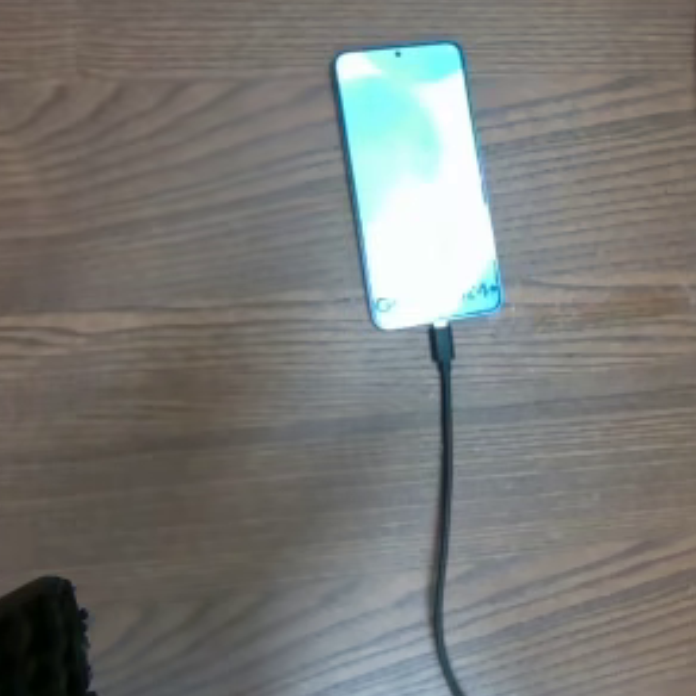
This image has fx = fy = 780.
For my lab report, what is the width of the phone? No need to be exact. around 8 cm
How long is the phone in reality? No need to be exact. around 16 cm
